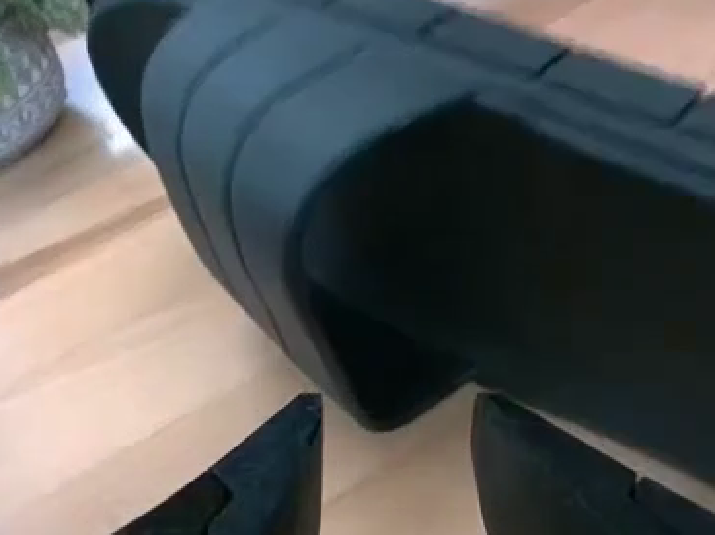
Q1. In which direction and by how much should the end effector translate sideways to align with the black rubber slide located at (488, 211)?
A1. right: 2.1 centimetres

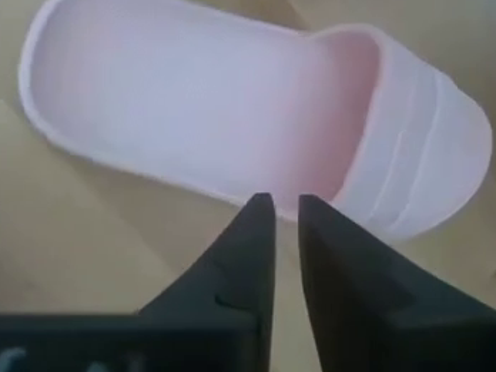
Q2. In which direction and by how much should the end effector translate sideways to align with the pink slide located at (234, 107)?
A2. left: 1.9 centimetres

